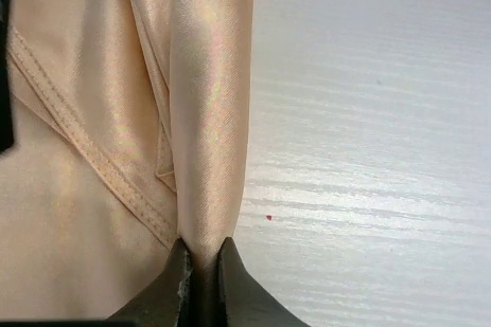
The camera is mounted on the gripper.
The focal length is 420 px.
The distance from the fingertips to the beige cloth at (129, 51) is 0.084 metres.
